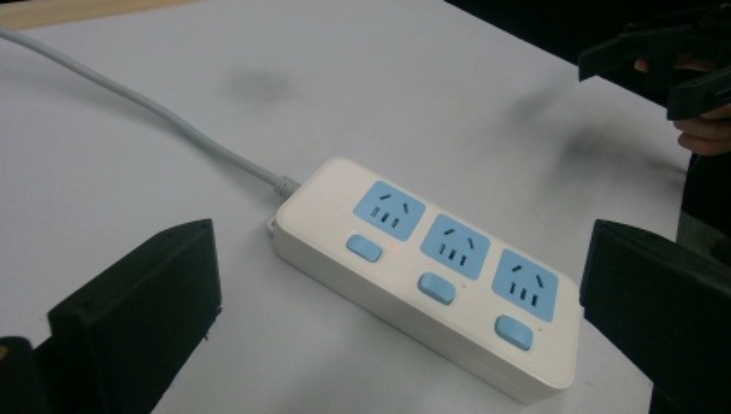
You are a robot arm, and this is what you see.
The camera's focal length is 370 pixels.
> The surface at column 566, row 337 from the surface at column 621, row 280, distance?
About 14 cm.
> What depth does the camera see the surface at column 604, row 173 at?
About 34 cm.
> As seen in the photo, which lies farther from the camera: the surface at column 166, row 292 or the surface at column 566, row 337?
The surface at column 566, row 337.
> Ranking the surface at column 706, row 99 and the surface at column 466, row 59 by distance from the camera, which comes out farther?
The surface at column 466, row 59.
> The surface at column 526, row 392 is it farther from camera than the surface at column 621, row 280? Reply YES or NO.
YES.
